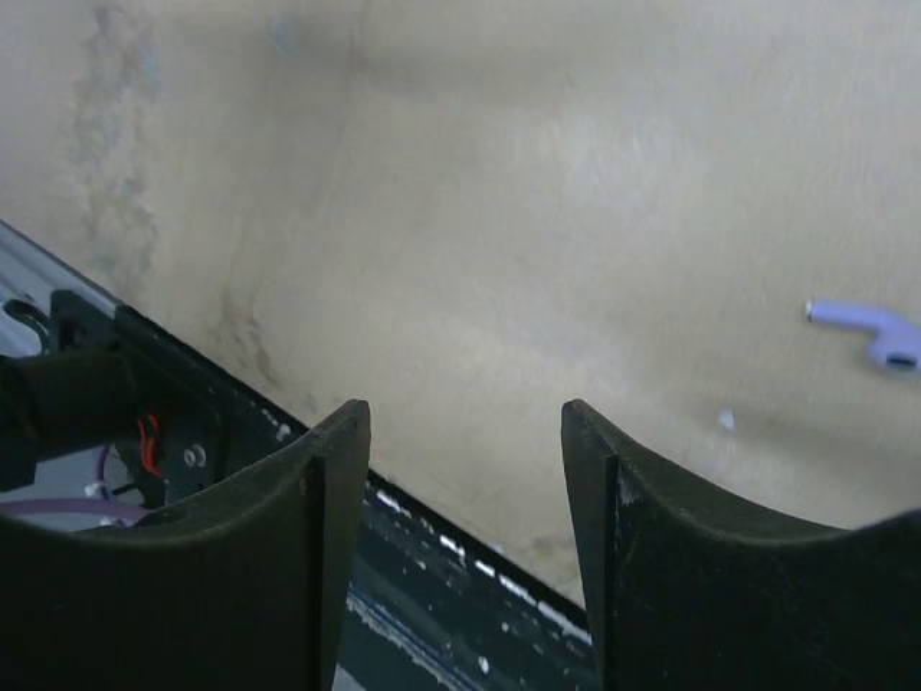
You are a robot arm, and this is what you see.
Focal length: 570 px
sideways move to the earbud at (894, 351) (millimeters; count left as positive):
-120
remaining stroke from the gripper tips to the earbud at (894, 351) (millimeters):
17
